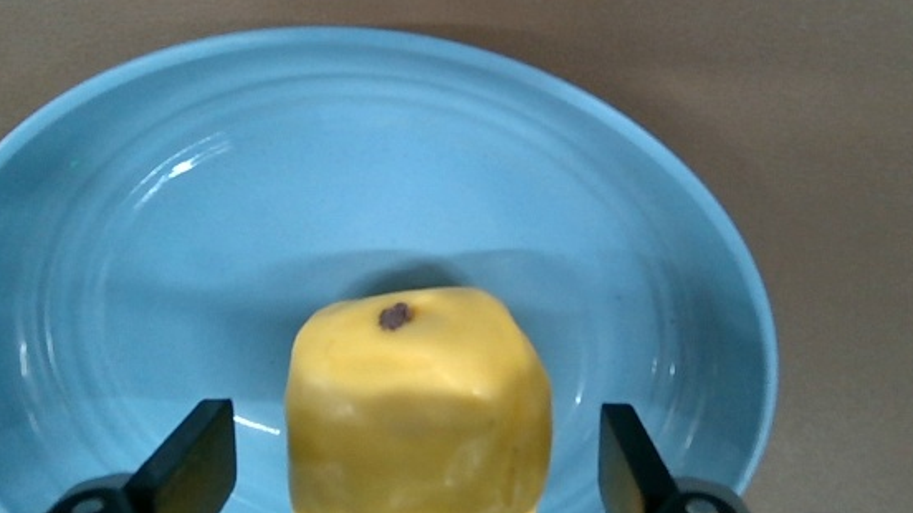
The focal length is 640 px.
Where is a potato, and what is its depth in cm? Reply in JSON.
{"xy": [420, 432], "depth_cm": 12.1}
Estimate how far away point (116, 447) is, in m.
0.176
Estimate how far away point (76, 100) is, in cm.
11.4
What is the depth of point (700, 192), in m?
0.127
